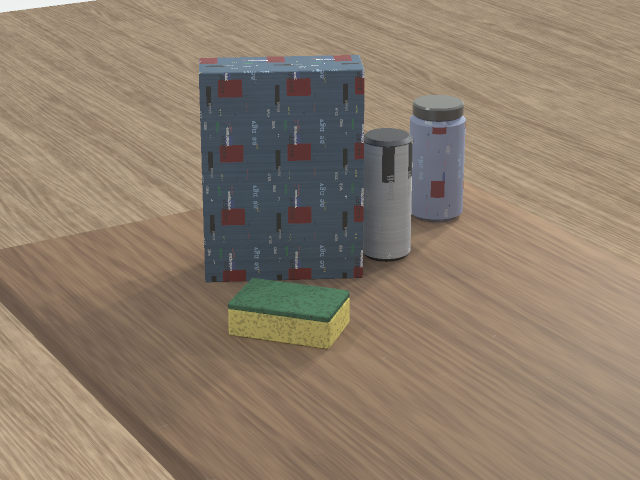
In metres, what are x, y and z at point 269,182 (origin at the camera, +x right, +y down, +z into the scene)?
(-0.051, -0.058, 1.575)

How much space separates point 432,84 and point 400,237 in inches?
141.39

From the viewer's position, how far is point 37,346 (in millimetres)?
3352

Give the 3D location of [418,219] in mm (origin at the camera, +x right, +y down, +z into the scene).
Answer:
(112, -23, 1777)

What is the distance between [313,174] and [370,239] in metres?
0.119

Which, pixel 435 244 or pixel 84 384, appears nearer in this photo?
pixel 84 384

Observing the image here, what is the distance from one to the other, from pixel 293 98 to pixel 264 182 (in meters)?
0.092

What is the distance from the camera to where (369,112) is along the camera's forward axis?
16.099 ft

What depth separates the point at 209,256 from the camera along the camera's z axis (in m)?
1.601

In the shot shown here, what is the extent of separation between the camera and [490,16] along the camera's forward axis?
6.061m

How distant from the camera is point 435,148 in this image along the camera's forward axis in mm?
1729

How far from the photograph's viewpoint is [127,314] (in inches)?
60.59

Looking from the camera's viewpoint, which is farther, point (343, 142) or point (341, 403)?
point (343, 142)

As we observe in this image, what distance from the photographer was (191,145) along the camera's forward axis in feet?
15.117

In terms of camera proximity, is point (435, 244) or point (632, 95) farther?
point (632, 95)

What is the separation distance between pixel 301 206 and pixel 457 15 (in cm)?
460.0

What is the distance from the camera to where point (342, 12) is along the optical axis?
241.17 inches
